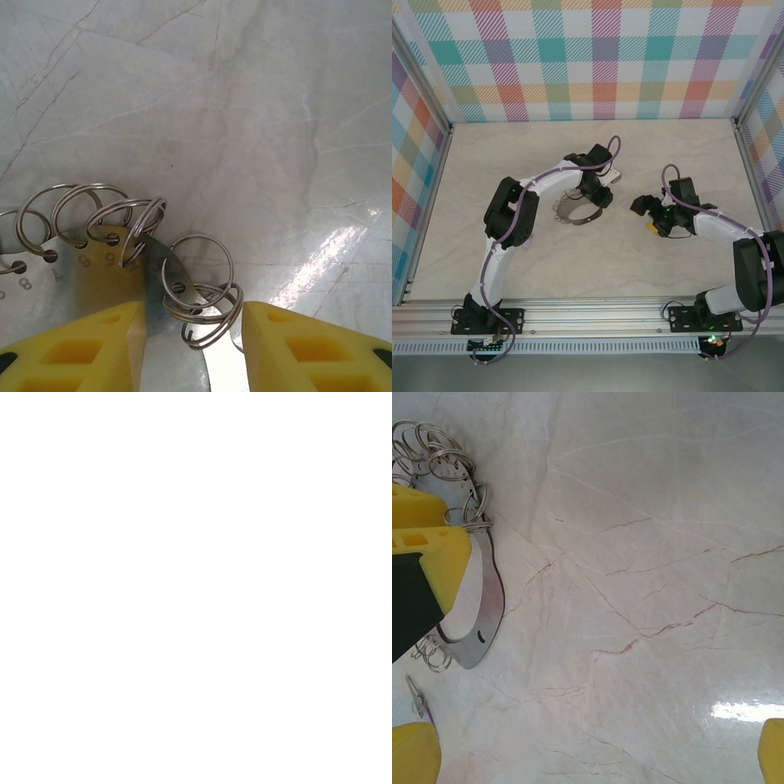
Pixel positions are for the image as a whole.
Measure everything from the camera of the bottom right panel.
**Question:** Which side of the fingers is the tiny key located at (417, 698) on, and how far over?
**Answer:** left by 7.3 inches

**Question:** How far does the TCP still need to travel forward to reach the level of the tiny key located at (417, 698)?
**Answer:** 9.3 inches

